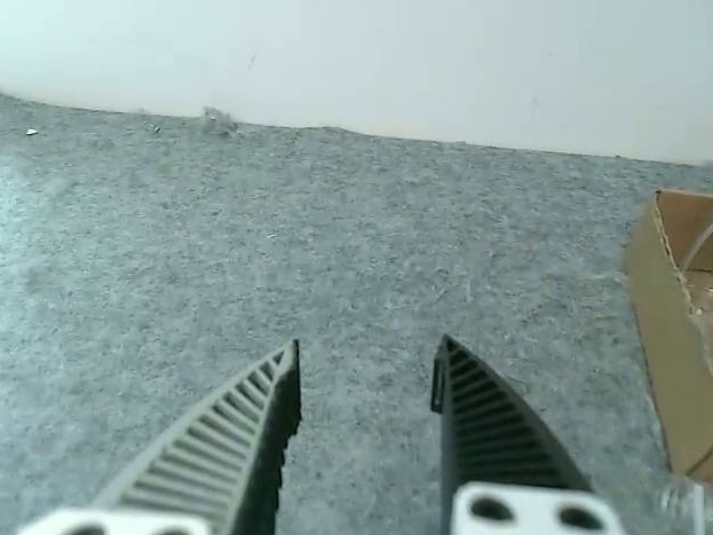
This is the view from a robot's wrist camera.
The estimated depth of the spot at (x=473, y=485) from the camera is 3 inches.
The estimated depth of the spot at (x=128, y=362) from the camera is 10 inches.
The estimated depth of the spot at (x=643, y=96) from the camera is 16 inches.
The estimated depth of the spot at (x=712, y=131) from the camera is 16 inches.
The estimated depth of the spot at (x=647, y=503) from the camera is 9 inches.
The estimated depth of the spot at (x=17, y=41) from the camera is 17 inches.
